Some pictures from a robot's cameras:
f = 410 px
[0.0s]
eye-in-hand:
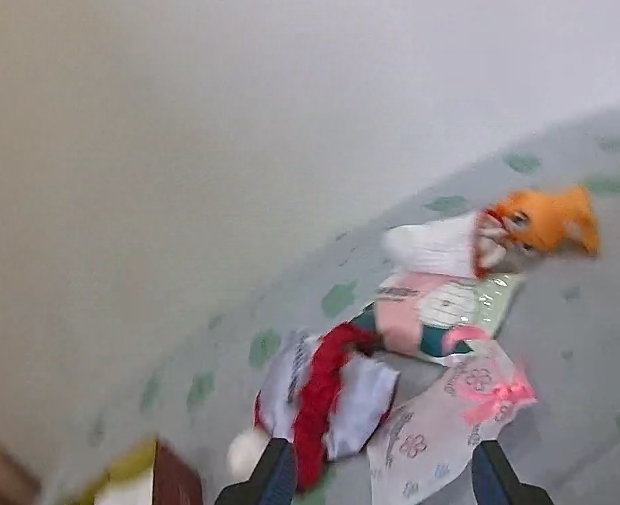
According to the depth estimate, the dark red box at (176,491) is 245 mm from the camera.
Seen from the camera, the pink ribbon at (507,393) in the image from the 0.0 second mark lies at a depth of 161 mm.
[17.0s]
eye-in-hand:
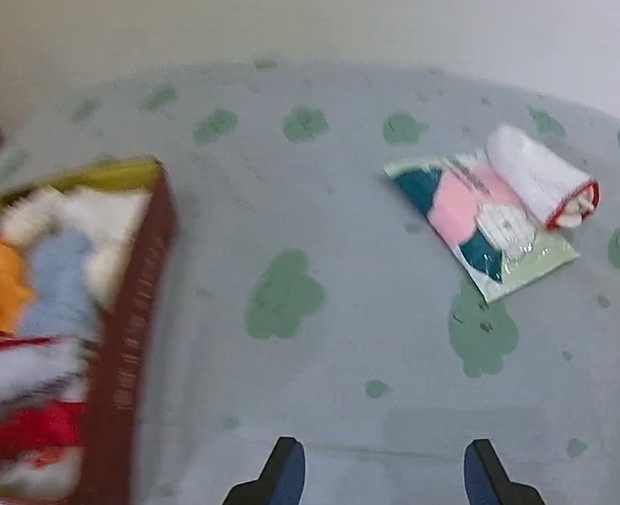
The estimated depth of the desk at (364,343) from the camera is 226 mm.
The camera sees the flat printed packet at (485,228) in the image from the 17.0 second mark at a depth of 259 mm.
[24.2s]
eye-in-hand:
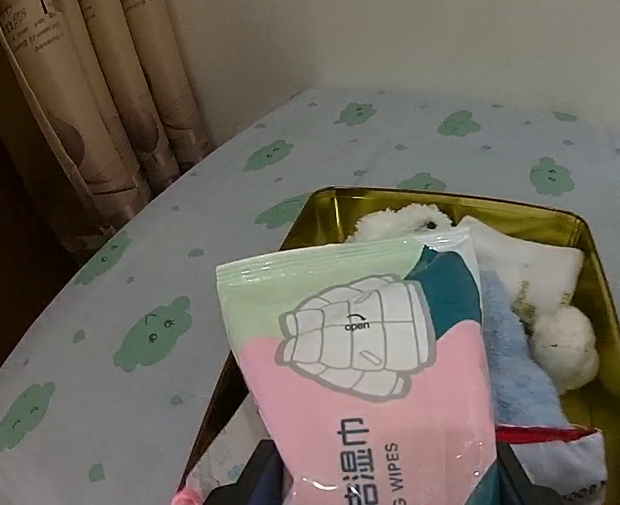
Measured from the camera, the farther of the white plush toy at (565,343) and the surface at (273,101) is the surface at (273,101).
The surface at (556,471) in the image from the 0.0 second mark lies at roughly 142 mm from the camera.
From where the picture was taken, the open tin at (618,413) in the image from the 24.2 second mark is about 130 mm away.
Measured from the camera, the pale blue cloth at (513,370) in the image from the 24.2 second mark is 158 mm away.
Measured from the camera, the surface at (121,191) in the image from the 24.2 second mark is 680 mm away.
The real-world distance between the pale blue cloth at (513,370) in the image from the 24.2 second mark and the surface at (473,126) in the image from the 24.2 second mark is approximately 346 mm.
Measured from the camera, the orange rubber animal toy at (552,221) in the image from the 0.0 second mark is 270 mm away.
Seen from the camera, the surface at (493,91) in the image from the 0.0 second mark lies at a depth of 520 mm.
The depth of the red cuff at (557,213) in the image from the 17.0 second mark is 251 mm.
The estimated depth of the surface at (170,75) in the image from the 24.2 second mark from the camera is 668 mm.
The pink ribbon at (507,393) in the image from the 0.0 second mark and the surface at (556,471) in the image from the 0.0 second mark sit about 45 mm from each other.
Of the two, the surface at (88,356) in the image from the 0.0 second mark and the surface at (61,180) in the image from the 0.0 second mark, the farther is the surface at (88,356) in the image from the 0.0 second mark.
